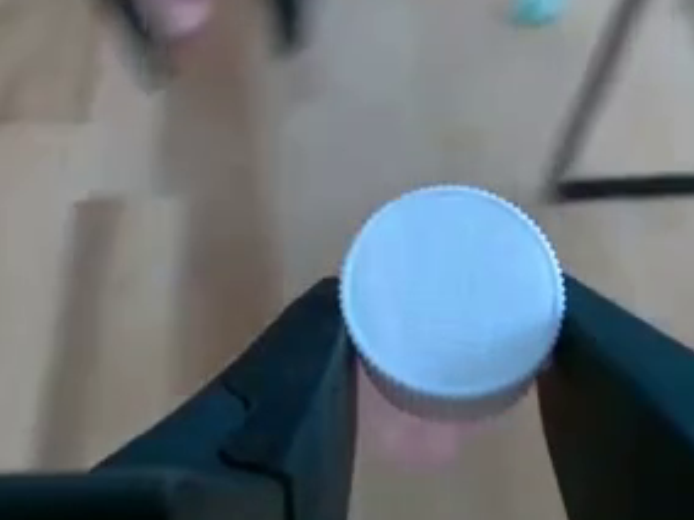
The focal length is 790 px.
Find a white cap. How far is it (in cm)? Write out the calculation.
Pixel: (453, 294)
Edges: (453, 186), (453, 421)
Apparent size = 421 - 186 = 235 px
Actual size ≈ 2.8 cm
Depth = focal length × actual size / apparent size = 790 × 2.8 / 235 = 9.4 cm
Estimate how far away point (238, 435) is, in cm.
6.3
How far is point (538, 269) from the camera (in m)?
0.094
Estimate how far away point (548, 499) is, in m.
0.271
